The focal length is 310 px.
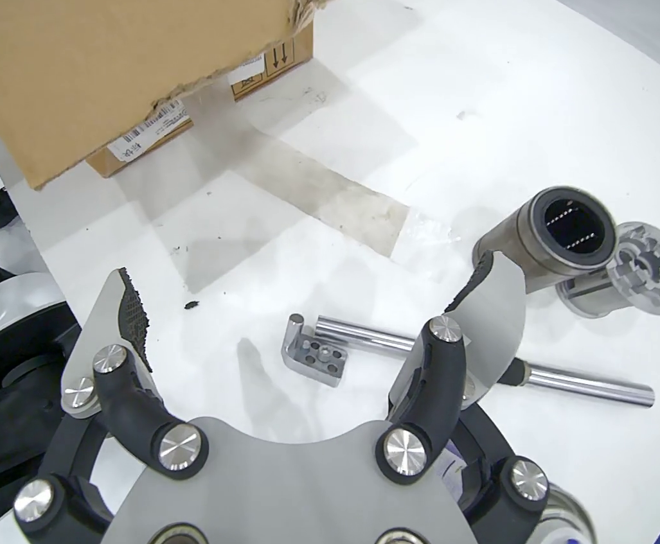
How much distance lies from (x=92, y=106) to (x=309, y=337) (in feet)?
0.553

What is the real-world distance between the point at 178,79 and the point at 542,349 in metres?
0.270

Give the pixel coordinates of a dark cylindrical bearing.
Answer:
(552, 237)

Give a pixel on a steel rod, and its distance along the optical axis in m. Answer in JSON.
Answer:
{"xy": [585, 383], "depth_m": 0.203}

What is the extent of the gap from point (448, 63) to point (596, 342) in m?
0.275

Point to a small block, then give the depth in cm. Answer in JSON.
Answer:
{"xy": [316, 354], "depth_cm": 20.3}

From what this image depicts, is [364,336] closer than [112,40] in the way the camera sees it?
No

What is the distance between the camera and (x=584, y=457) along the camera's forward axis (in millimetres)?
203

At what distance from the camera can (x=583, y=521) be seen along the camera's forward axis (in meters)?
0.108

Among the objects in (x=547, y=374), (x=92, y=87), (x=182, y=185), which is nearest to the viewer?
(x=92, y=87)

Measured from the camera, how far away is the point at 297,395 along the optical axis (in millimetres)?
212

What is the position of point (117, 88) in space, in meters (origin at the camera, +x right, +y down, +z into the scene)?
(-0.089, -0.076, 0.112)

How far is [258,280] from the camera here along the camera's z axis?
230mm

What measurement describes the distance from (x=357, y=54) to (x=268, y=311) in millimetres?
270

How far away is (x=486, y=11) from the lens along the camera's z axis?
30.9 cm

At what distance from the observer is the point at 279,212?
9.61 inches

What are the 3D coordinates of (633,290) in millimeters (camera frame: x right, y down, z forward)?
(171, 11, 174)

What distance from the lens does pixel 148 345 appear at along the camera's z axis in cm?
21.8

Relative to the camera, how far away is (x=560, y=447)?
0.205 metres

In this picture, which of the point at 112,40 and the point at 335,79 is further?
the point at 335,79
